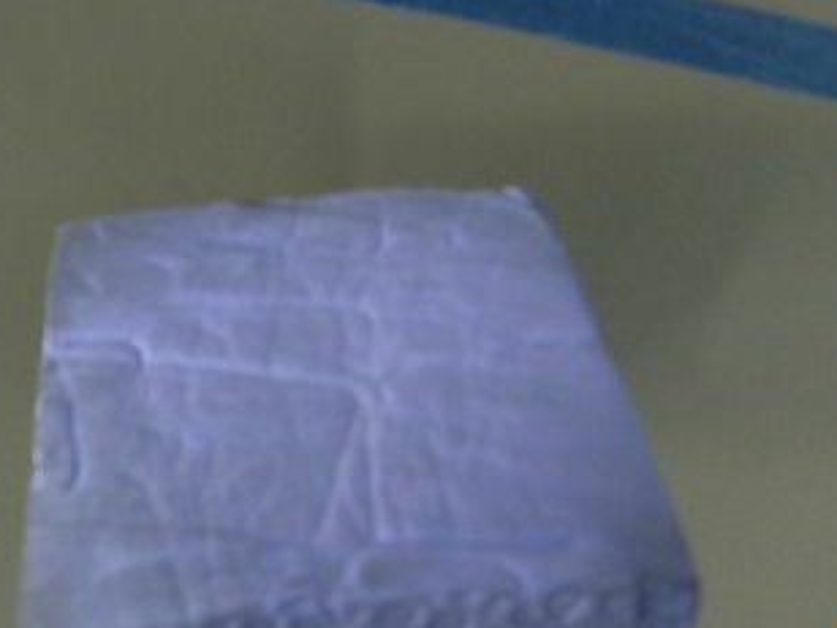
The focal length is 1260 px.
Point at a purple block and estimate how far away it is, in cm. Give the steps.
Position in the image: (360, 566)
Endpoints: (31, 507), (669, 507)
Size in the image = 669 - 31 = 638 px
Real size ≈ 5.8 cm
Depth = focal length · real size / size in the image = 1260 · 5.8 / 638 = 11.5 cm
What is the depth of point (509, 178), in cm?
17.8
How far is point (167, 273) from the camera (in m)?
0.147
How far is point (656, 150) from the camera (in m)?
0.176
